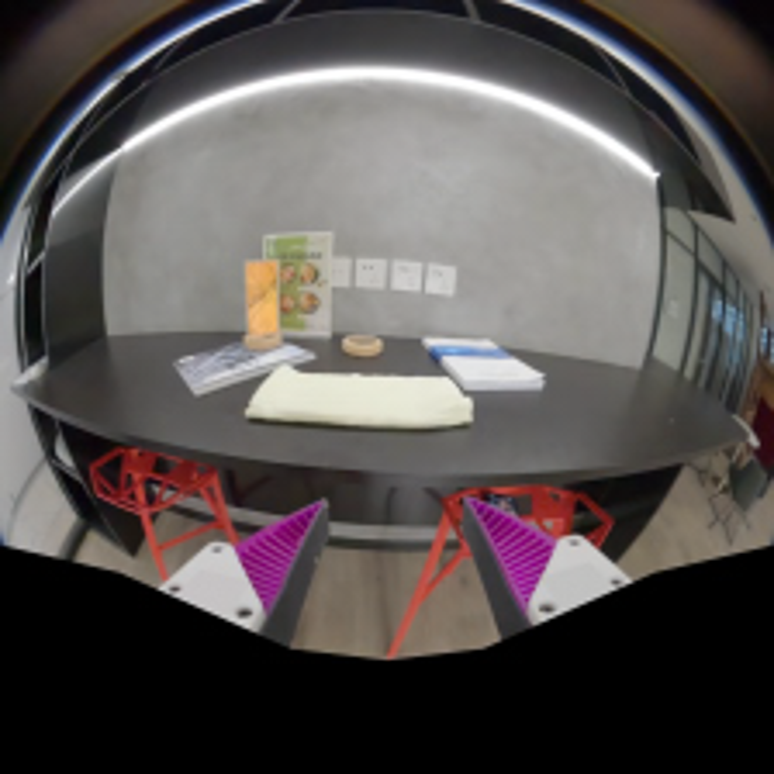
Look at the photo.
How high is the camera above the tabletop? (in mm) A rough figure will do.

251

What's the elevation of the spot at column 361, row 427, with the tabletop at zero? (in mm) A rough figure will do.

0

